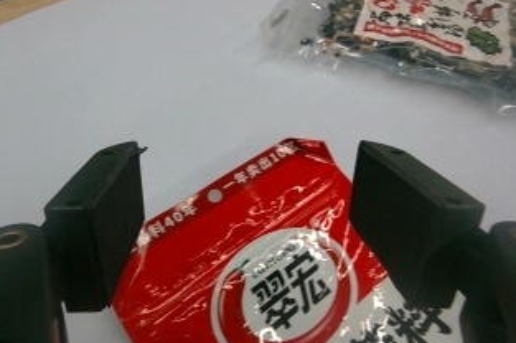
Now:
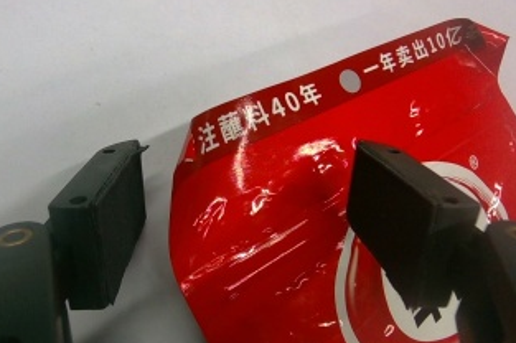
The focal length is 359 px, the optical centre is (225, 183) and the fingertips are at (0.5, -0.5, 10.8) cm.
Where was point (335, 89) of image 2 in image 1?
[205, 203]
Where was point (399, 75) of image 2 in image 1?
[250, 183]
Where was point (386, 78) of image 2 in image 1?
[240, 188]
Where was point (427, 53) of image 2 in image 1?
[271, 163]
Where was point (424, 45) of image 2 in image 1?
[268, 159]
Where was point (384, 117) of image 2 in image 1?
[239, 213]
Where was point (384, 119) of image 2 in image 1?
[239, 214]
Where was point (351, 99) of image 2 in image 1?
[216, 206]
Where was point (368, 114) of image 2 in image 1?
[229, 212]
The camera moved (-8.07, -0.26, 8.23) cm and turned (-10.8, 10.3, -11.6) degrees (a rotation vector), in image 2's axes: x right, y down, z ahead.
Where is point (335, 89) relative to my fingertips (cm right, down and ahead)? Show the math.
In image 1: (205, 203)
Lens distortion: small
Without the rotation = (205, 203) rotated by (10.8, -10.3, 11.6) degrees = (142, 124)
Parallax in x = 142 − 335 = -193 px
Pixels from centre = 142 − 225 = -83 px
Depth = (focal length × move right − pixels from centre × move ahead) / parallax = (359 × (-8.07) − (-83) × 8.23) / (-193) = (-2897.13 − (-683.09)) / (-193) = -2214.04 / (-193) = 11.5 cm
Right of the camera = (x − centre x) × depth / focal length = (335 − 225) × 11.5 / 359 = 3.5 cm
Down from the camera = (y − centre y) × depth / focal length = (89 − 183) × 11.5 / 359 = -3.0 cm
Offset = (right, down, depth) − fingertips = (3.5, -3.0, 11.5) − (0.5, -0.5, 10.8) = (3.0, -2.5, 0.7) cm
Between the fingers? no
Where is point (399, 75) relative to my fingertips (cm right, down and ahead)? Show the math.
In image 1: (250, 183)
Lens distortion: small
Without the rotation = (250, 183) rotated by (10.8, -10.3, 11.6) degrees = (192, 113)
Parallax in x = 192 − 399 = -207 px
Pixels from centre = 192 − 225 = -33 px
Depth = (focal length × move right − pixels from centre × move ahead) / parallax = (359 × (-8.07) − (-33) × 8.23) / (-207) = (-2897.13 − (-271.59)) / (-207) = -2625.54 / (-207) = 12.7 cm
Right of the camera = (x − centre x) × depth / focal length = (399 − 225) × 12.7 / 359 = 6.2 cm
Down from the camera = (y − centre y) × depth / focal length = (75 − 183) × 12.7 / 359 = -3.8 cm
Offset = (right, down, depth) − fingertips = (6.2, -3.8, 12.7) − (0.5, -0.5, 10.8) = (5.7, -3.3, 1.9) cm
Between the fingers? no
